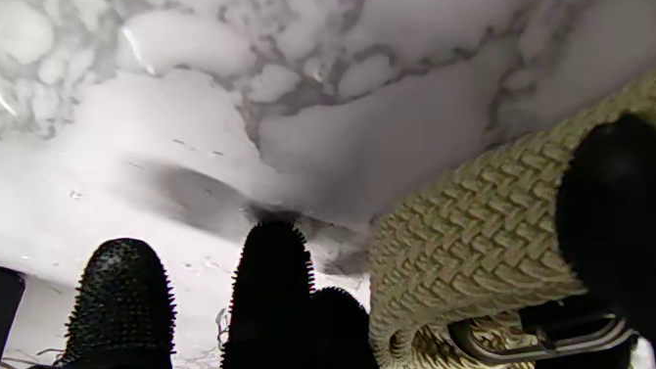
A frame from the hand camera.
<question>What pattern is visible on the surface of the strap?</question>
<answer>The strap has a braided, woven pattern.</answer>
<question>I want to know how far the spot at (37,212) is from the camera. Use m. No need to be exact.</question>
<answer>0.15m</answer>
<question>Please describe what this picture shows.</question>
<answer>The picture shows a close view of dark, textured gripper fingers beside a tan woven strap with a metal buckle, above a glossy white and grey marbled surface.</answer>
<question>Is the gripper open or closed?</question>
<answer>The gripper appears to be open, as there is a visible gap between its dark fingers.</answer>
